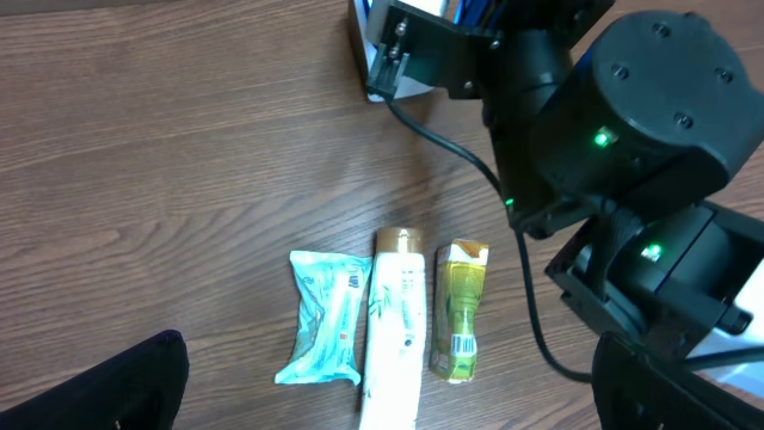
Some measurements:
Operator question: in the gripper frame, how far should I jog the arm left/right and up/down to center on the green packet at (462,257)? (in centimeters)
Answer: It's 7.7 centimeters right and 13.0 centimeters down.
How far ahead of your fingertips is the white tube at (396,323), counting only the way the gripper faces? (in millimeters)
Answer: 217 millimeters.
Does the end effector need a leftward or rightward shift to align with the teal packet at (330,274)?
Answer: My answer: left.
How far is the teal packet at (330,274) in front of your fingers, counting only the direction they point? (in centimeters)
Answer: Estimated 24.9 centimeters.
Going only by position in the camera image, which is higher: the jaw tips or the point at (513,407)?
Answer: In the camera image, the jaw tips appear higher than the point at (513,407).
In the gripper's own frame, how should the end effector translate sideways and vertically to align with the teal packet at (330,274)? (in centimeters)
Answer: It's 5.3 centimeters left and 14.8 centimeters down in the gripper's frame.
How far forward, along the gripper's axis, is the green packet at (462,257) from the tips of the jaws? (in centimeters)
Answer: About 25.1 centimeters, forward only.
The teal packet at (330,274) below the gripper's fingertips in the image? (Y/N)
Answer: N.
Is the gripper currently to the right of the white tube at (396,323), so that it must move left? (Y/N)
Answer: N
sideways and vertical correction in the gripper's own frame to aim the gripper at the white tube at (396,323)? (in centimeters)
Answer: The alignment correction needed for the white tube at (396,323) in gripper coordinates is 1.2 centimeters right and 18.2 centimeters down.
